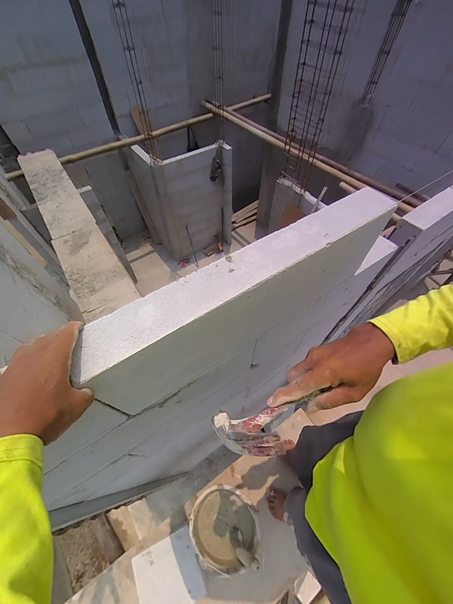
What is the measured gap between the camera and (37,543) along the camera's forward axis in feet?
0.501

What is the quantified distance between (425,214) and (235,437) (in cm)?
82.7

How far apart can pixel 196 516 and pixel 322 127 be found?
2.712 m

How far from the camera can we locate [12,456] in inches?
6.71

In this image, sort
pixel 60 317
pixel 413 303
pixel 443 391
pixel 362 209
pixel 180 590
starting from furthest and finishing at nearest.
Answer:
pixel 60 317
pixel 180 590
pixel 362 209
pixel 413 303
pixel 443 391

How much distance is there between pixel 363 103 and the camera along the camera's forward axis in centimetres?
189.9

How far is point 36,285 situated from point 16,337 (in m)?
0.783

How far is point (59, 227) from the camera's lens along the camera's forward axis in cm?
229.5

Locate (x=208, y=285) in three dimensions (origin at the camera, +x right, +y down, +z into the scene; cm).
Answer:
(-2.6, -2.3, 34.5)

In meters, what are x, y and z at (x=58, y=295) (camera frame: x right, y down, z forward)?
(-1.348, -0.051, 1.922)

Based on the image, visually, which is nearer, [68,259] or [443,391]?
[443,391]

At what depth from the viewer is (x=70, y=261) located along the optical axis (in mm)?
1948

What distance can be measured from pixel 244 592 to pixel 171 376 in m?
1.077

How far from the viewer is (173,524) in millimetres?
977

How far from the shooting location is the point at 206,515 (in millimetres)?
945

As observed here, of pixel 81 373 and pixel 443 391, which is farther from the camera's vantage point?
pixel 81 373

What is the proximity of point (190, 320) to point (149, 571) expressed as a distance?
1097 millimetres

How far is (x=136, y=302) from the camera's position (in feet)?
1.091

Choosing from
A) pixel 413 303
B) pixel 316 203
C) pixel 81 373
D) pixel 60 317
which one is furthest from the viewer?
pixel 316 203

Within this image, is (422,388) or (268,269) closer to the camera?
(422,388)

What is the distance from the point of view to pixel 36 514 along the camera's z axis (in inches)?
6.36

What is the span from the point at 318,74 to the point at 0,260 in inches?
107.57

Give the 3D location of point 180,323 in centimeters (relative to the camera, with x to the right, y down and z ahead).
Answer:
(-5.9, 2.8, 31.1)
